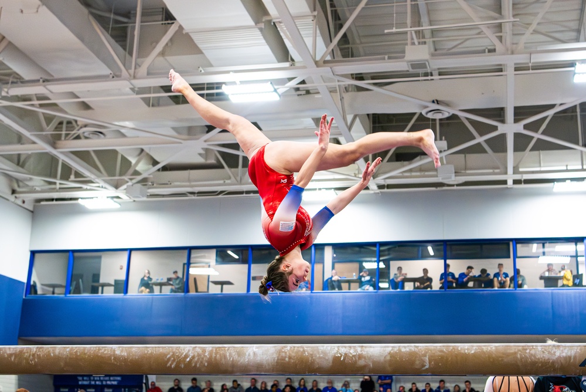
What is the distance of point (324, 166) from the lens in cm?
507

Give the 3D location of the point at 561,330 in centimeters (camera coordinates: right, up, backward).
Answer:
(715, -357, -1698)

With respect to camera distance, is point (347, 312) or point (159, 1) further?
point (347, 312)

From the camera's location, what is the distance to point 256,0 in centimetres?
1130

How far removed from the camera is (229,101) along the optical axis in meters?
14.4

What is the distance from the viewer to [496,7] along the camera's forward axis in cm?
1305

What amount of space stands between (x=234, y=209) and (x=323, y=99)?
819cm

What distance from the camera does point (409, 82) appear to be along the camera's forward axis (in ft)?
43.7

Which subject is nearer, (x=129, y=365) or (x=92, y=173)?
(x=129, y=365)

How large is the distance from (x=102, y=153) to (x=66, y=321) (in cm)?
539

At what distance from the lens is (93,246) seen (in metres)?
20.7

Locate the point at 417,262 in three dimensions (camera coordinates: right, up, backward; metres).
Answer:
(3.67, -1.95, -18.80)

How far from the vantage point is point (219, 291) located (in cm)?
1973

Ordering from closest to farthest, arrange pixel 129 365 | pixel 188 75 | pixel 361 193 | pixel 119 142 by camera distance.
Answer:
pixel 129 365 → pixel 188 75 → pixel 119 142 → pixel 361 193

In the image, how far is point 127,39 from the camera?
44.2 feet

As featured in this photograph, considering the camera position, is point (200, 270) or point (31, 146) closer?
point (31, 146)

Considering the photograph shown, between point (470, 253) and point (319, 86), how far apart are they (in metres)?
9.02

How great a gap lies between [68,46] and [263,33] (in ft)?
11.9

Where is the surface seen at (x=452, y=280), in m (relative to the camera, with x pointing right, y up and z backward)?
(4.56, -2.41, -18.25)

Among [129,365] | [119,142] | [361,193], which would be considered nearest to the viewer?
[129,365]

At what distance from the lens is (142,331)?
1934 centimetres

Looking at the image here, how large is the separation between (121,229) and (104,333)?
11.0ft

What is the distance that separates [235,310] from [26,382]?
24.6 feet
